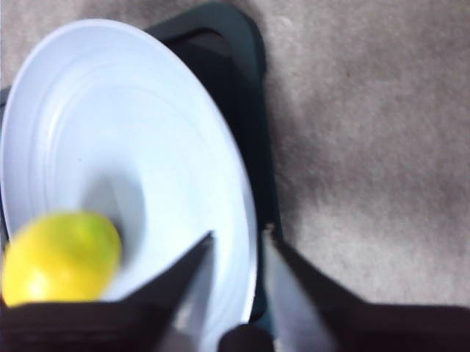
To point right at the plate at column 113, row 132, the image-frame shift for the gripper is up.
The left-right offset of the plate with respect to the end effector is 78 mm to the left.
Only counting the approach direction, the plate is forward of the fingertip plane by 93 mm.
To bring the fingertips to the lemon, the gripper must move 95 mm to the left, 32 mm down and 44 mm forward.
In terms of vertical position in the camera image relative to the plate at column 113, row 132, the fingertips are further down.
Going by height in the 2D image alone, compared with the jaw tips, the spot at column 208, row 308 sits lower.
